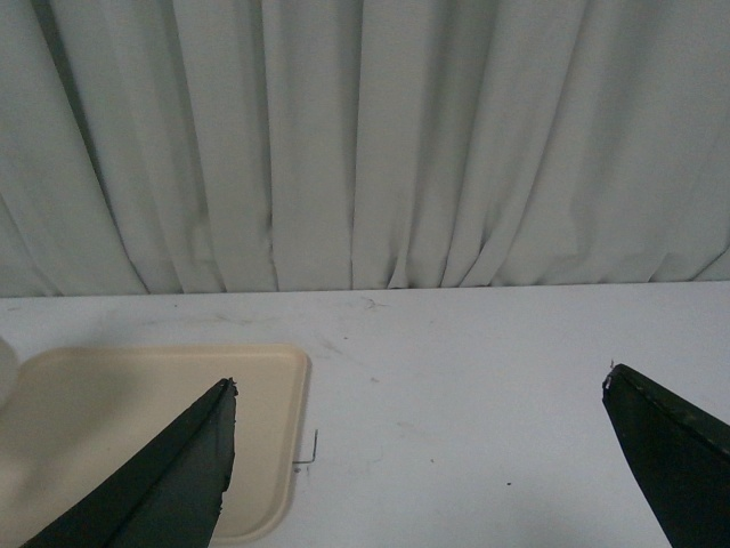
<question>Does the camera see the surface at 465,192 from a shorter distance than the surface at 487,432? (yes/no)</question>
<answer>no</answer>
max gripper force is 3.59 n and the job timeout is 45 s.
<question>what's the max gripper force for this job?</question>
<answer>the max gripper force is 3.59 n.</answer>
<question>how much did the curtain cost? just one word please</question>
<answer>unknown</answer>
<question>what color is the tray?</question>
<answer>the tray is beige.</answer>
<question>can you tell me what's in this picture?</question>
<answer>a shallow tray sits on the left of a scuffed table, with a hanging curtain behind it and two dark gripper fingers poking in from the bottom.</answer>
